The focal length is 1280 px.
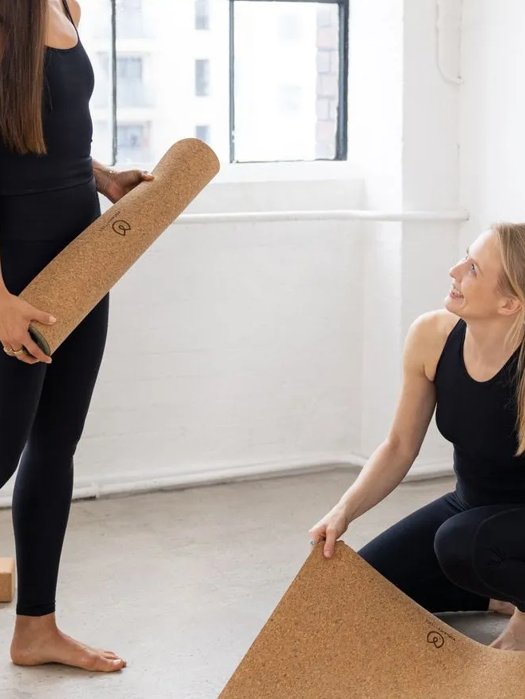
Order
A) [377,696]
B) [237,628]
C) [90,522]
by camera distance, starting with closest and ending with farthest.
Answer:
[377,696] < [237,628] < [90,522]

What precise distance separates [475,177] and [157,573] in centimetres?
162

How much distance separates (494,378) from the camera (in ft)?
8.21

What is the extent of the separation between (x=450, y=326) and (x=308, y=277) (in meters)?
1.52

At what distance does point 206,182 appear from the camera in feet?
8.57

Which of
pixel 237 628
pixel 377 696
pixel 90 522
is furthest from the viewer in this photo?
pixel 90 522

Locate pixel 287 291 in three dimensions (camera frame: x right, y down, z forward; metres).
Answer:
(0.08, -0.19, 4.08)

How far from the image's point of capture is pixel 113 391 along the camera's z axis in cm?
387

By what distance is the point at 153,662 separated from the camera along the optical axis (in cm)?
265

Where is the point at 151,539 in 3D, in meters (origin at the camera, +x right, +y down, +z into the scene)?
(-0.30, 0.51, 3.44)

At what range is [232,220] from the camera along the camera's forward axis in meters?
3.92

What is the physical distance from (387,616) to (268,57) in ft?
7.33

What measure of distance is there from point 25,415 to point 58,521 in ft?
1.02

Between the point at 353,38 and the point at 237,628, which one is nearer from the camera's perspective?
the point at 237,628

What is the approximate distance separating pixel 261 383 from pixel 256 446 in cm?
20

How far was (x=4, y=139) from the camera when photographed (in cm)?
227

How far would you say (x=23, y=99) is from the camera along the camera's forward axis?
7.29 feet

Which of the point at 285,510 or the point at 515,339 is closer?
the point at 515,339

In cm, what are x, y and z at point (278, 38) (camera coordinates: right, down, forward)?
(5, -101, 412)

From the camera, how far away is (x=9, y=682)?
8.33 feet

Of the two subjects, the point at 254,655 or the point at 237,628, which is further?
the point at 237,628

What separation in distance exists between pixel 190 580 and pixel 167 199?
1.05 m

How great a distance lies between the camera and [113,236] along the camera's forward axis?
2.37 metres
